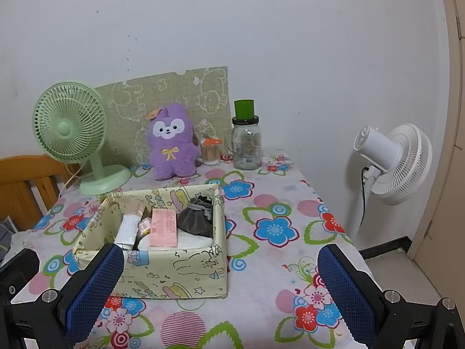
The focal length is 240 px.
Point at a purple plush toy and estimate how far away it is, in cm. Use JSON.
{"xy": [172, 141], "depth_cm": 61.9}
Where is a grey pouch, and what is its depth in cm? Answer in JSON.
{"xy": [196, 218], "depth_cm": 34.5}
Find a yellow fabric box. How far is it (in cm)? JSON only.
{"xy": [179, 271], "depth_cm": 25.7}
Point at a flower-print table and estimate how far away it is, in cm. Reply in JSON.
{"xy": [259, 298], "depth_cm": 28.3}
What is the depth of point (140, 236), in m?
0.337
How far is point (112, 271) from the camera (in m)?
0.092
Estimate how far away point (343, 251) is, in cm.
33.3
